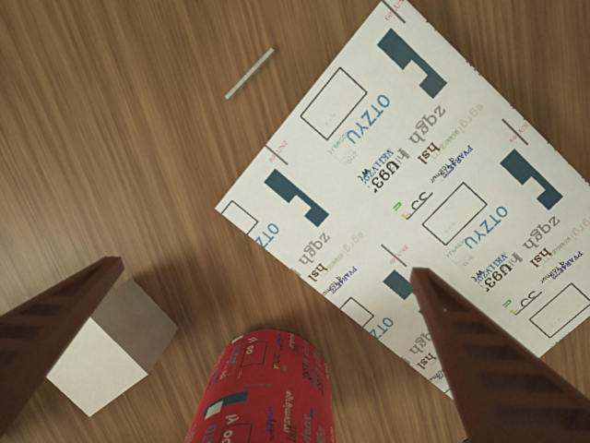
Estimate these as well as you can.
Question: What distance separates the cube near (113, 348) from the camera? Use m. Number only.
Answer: 0.17

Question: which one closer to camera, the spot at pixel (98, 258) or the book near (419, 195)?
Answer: book near (419, 195)

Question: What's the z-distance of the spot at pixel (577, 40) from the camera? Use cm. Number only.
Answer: 17

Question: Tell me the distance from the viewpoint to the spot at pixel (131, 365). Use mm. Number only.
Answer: 167

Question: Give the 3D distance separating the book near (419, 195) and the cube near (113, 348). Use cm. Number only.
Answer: 17

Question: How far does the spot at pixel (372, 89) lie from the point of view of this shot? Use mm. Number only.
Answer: 158

